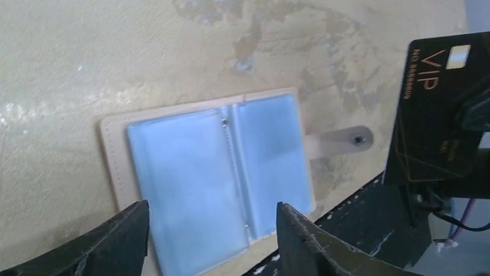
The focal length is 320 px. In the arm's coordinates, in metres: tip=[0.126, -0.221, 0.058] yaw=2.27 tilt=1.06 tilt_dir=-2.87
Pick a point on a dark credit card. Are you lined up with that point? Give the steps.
Dark credit card: at (432, 149)
Where the gripper would land if it went straight down: (164, 202)
Gap right in the image ≈ 0.115 m
Gap up in the image ≈ 0.031 m
Image right, in the arm's axes = (cos(yaw), sin(yaw)) = (cos(2.27), sin(2.27)) = (-0.644, 0.765)
Image up, in the arm's axes = (-sin(yaw), cos(yaw)) = (-0.765, -0.644)
Move = gap right * image right + gap up * image up = 0.115 * (-0.644, 0.765) + 0.031 * (-0.765, -0.644) = (-0.098, 0.068) m
Goal = tip + move = (0.126, -0.221) + (-0.098, 0.068) = (0.028, -0.153) m
Distance to move = sqrt((-0.098)^2 + 0.068^2) = 0.119 m
Lined up (within 0.02 m)? 0.119 >= 0.02, so no
